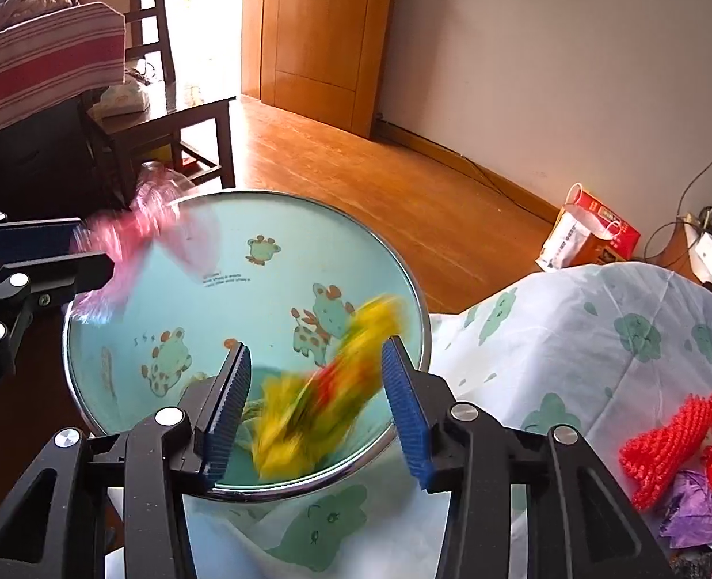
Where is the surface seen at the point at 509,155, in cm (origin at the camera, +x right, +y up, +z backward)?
(73.4, 60.4, -147.1)

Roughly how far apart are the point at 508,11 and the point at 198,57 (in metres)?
2.643

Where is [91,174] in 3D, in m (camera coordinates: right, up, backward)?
(-0.637, 0.269, -0.652)

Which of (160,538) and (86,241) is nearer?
(160,538)

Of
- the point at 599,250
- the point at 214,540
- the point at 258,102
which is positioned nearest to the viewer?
the point at 214,540

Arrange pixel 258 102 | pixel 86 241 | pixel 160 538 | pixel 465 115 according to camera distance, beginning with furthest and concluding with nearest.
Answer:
pixel 258 102, pixel 465 115, pixel 86 241, pixel 160 538

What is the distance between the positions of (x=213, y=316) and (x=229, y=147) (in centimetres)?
78.5

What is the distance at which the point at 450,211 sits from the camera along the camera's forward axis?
1.404 meters

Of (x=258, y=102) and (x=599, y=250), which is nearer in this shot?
(x=599, y=250)

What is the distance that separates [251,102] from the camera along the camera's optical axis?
6.333ft

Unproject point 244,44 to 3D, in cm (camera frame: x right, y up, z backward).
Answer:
(-65.0, 149.9, -172.5)

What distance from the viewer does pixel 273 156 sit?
148.5cm

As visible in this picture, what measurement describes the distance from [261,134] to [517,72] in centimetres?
128.0

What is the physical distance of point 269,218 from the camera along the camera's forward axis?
0.279 meters

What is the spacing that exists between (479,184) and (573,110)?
1.978 ft

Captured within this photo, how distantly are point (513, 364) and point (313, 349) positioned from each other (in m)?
0.218

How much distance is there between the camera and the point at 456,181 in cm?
158.0

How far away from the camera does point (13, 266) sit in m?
0.083

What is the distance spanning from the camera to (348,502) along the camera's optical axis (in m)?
0.162

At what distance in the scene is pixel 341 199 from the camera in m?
1.334

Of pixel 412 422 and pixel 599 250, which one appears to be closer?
pixel 412 422

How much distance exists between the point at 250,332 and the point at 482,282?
97.4cm

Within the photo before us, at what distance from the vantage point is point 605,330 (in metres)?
0.207
